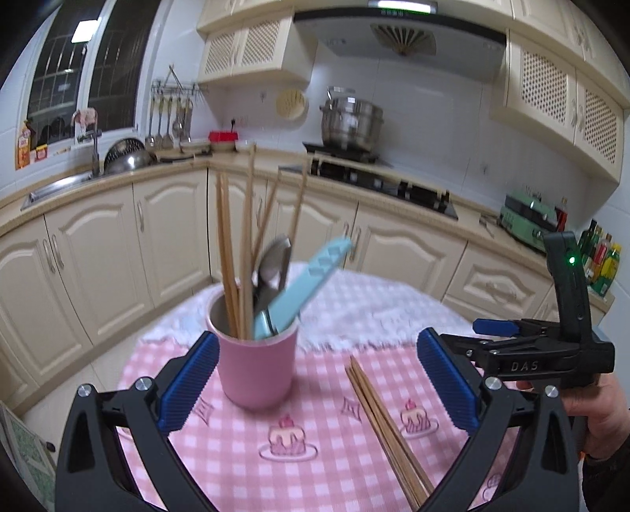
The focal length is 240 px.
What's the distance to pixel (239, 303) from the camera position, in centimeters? ~21.4 centimeters
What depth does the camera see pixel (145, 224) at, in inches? ~34.8 inches
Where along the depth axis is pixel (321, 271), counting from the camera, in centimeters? ~19.2 centimeters
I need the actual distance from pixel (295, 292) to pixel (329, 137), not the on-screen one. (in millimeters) ~994 millimeters
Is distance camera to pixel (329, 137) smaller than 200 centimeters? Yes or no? yes
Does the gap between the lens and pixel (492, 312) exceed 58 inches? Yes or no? no
